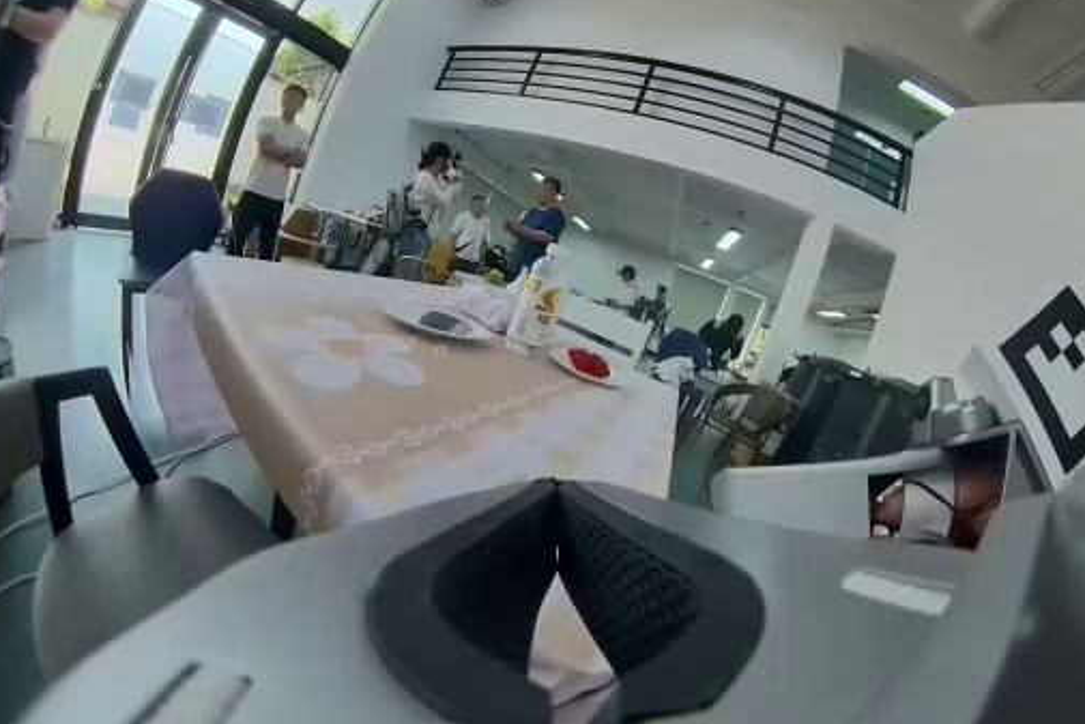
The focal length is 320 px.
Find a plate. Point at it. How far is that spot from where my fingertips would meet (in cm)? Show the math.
Where the fingertips would meet: at (579, 472), depth: about 11.0 cm
Plate: at (413, 316), depth: about 47.9 cm
Ahead = object depth - fingertip depth = 47.9 - 11.0 = 36.9 cm
Right of the fingertips: about -23.1 cm
Down from the fingertips: about -6.5 cm
Straight-line distance = sqrt(ahead^2 + right^2 + down^2) = sqrt(36.9^2 + (-23.1)^2 + (-6.5)^2) = 44.0 cm
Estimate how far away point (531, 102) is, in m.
3.594
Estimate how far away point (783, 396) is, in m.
1.833
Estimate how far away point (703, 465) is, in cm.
221.7
